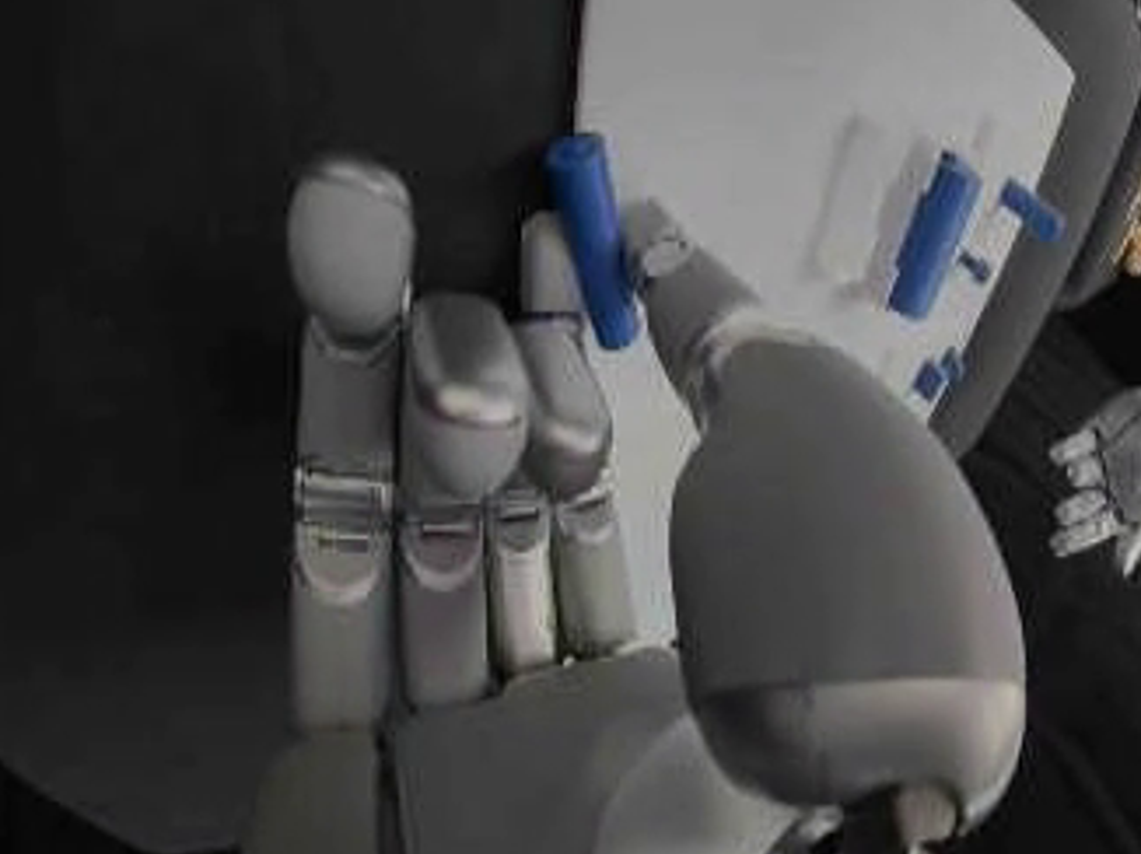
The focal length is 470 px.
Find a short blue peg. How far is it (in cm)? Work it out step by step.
Position in the image: (589, 236)
Opposite edges: (569, 134), (615, 350)
Size in the image = √((615 − 569)² + (350 − 134)²) = 221 px
True size ≈ 5.8 cm
Depth = focal length × true size / size in the image = 470 × 5.8 / 221 = 12.3 cm
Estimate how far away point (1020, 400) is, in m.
1.446
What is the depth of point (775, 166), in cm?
15.0
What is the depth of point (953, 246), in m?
0.177
